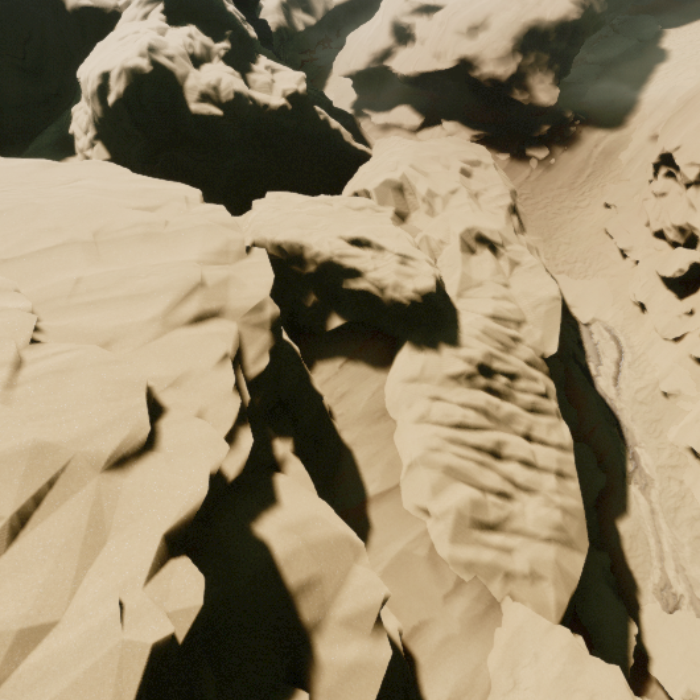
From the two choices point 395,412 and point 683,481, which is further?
point 683,481

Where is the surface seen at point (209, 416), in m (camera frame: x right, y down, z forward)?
(-2.31, 1.08, 6.83)

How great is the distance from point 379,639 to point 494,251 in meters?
12.0

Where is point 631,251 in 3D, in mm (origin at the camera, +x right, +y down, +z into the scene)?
(11926, -4235, 18527)

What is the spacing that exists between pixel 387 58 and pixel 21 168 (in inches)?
997

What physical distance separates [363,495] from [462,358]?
4.63 m

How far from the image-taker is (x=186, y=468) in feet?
18.6

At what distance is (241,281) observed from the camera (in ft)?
29.8

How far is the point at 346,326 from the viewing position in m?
12.0

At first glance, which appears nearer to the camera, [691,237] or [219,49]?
[219,49]

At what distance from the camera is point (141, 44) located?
491 inches

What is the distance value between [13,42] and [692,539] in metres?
31.3

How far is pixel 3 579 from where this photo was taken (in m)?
4.30

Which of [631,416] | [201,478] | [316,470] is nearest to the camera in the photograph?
[201,478]

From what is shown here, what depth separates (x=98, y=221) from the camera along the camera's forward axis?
29.1 ft

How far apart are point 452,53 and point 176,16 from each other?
15790mm

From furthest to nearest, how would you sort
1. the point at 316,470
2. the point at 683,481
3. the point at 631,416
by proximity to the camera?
the point at 631,416
the point at 683,481
the point at 316,470

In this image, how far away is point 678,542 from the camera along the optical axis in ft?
43.2

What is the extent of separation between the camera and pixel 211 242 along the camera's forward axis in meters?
9.47

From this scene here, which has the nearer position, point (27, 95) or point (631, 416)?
point (631, 416)

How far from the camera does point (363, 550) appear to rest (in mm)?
7448

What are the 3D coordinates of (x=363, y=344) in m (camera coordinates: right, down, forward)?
(0.36, -0.19, 11.87)

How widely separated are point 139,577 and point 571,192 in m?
24.5
